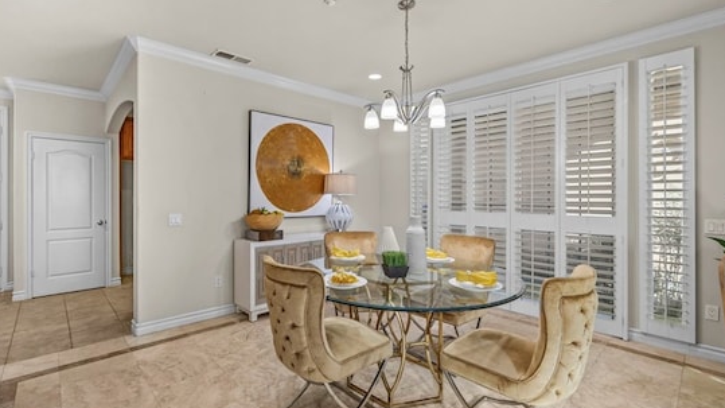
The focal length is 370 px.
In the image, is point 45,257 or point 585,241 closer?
point 585,241

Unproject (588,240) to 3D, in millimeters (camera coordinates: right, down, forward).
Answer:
(2046, 328, 3555)

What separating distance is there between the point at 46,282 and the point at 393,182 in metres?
4.63

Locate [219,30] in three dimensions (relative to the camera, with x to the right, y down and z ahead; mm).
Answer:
(-1176, -1421, 2916)

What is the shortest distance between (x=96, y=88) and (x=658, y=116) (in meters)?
5.94

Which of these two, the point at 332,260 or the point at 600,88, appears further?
the point at 600,88

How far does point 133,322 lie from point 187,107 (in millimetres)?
2049

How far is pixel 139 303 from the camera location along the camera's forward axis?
3.16 meters

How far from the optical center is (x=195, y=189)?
350cm

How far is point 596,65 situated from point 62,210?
6.19 m

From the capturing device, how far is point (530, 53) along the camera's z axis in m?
3.61

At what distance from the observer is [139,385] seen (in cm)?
237

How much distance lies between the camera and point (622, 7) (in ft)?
9.13

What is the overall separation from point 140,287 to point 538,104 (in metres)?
4.15

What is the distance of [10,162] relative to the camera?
14.5 ft

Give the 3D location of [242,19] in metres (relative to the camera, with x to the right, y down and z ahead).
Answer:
(-0.93, -1.42, 2.75)

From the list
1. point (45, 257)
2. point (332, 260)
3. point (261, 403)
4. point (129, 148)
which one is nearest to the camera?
point (261, 403)

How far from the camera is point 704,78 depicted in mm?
3029

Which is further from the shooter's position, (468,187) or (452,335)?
(468,187)

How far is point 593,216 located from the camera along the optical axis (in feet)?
11.5

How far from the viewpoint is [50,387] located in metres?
2.30

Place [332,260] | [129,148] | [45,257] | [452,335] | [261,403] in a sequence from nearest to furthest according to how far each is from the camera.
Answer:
[261,403]
[332,260]
[452,335]
[45,257]
[129,148]

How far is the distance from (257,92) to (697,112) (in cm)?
389
